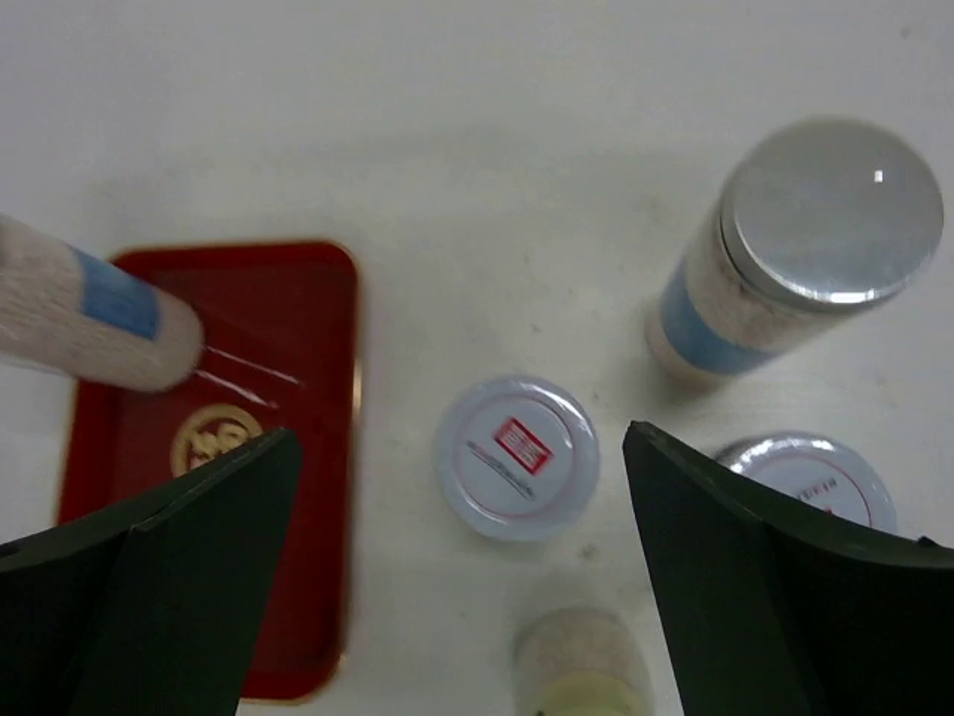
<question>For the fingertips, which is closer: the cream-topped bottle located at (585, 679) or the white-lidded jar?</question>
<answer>The white-lidded jar</answer>
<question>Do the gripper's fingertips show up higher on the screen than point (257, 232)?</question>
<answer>No</answer>
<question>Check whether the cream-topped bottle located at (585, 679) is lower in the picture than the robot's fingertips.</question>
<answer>Yes</answer>
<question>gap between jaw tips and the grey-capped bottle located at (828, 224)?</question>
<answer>About 4.7 inches</answer>
